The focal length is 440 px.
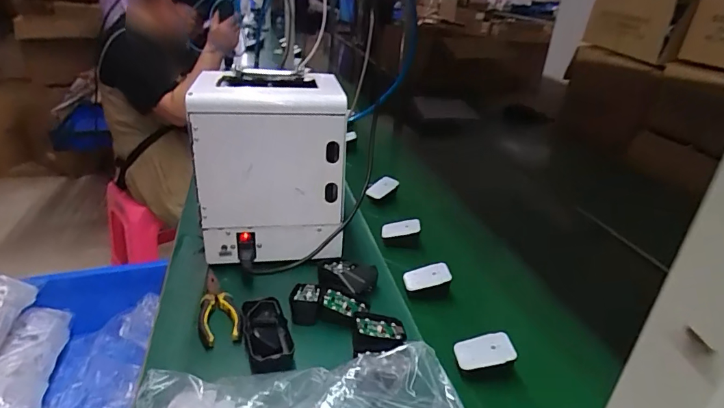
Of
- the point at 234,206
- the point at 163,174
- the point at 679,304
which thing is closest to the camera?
the point at 679,304

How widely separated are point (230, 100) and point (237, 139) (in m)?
0.051

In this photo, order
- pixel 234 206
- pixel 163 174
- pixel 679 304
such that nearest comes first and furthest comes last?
pixel 679 304, pixel 234 206, pixel 163 174

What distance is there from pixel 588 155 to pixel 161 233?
1.570 m

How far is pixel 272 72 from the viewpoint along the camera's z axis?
27.48 inches

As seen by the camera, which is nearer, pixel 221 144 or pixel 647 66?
pixel 221 144

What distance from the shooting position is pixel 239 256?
0.681 metres

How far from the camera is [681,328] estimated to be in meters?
0.186

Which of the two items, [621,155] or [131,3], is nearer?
[131,3]

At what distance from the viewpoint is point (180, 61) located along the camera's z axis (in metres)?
1.397

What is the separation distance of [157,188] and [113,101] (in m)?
0.276

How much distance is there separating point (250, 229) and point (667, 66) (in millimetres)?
1476

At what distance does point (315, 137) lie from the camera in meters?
0.616

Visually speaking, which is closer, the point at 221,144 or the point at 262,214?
the point at 221,144

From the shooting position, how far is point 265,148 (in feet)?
2.005

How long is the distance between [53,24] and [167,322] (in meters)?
1.317

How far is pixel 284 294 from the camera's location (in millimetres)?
660

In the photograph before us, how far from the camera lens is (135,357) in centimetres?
78.5

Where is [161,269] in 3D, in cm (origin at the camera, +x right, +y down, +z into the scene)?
(-39.1, 12.8, 86.8)

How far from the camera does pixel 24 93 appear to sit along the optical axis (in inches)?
61.01

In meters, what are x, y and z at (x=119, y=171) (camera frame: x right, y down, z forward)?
(-0.790, -0.106, 1.447)

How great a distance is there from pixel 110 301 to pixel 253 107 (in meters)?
0.570

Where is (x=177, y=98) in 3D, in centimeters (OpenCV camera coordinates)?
(-49.2, -28.1, 118.7)
